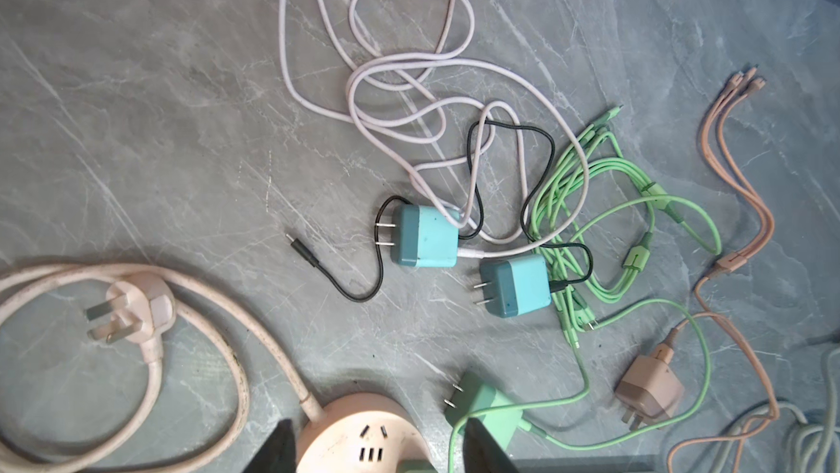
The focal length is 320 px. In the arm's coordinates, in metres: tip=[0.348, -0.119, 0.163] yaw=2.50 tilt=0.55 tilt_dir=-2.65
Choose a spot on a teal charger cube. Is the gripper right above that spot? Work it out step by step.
Teal charger cube: at (426, 237)
Going straight down, the gripper lands at: (325, 333)
Gap right in the image ~ 0.067 m
Gap up in the image ~ 0.065 m
Image right, in the arm's axes = (cos(yaw), sin(yaw)) = (cos(2.50), sin(2.50)) = (-0.801, 0.598)
Image up, in the arm's axes = (-sin(yaw), cos(yaw)) = (-0.598, -0.801)
Move = gap right * image right + gap up * image up = 0.067 * (-0.801, 0.598) + 0.065 * (-0.598, -0.801) = (-0.093, -0.012) m
Goal = tip + move = (0.348, -0.119) + (-0.093, -0.012) = (0.255, -0.131) m
Length of the move = sqrt((-0.093)**2 + (-0.012)**2) = 0.094 m
Lined up (within 0.02 m)? 0.094 >= 0.02, so no
